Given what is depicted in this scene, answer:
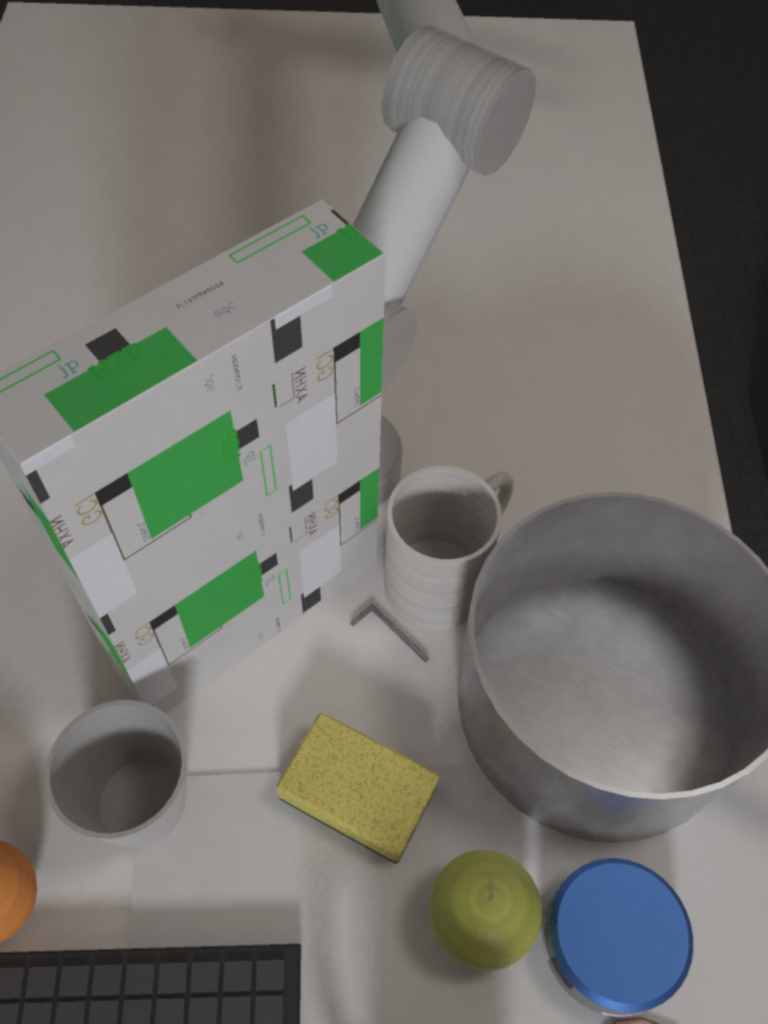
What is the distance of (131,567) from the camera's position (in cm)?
52.4

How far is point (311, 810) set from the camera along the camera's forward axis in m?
0.630

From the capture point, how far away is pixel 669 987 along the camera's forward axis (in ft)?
1.863

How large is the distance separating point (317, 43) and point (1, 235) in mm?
414

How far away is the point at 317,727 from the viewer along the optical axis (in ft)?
2.137

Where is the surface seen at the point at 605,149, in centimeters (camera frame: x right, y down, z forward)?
(22.4, -36.6, 100.3)

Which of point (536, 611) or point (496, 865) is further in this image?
point (536, 611)

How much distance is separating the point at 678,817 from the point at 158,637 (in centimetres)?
33.3

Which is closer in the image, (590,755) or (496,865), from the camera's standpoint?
(496,865)

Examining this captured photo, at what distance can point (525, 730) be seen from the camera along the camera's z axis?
67.8cm

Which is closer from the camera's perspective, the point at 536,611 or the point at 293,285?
the point at 293,285

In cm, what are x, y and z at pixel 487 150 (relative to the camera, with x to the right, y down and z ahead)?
(6.3, -21.9, 60.0)

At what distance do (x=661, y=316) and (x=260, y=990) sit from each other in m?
0.635

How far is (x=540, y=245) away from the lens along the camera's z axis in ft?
3.050

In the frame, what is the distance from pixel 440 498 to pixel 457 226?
35.3cm

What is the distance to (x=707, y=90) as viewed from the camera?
2.420 meters

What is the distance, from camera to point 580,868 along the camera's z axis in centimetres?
60.4
